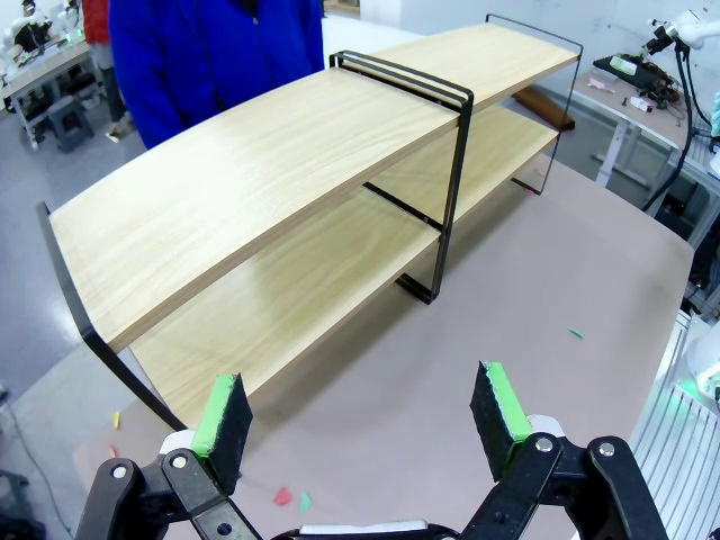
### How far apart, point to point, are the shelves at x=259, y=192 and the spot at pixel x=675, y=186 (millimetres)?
2602 mm

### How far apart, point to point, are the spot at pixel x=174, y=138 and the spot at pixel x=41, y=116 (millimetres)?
3860 mm

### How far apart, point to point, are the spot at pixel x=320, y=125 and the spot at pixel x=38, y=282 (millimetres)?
2337 mm

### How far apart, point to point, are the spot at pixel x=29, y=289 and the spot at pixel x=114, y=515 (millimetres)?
2549 mm

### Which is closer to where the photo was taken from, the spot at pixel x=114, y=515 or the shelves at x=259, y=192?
The spot at pixel x=114, y=515

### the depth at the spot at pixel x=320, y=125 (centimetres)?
38.9 cm

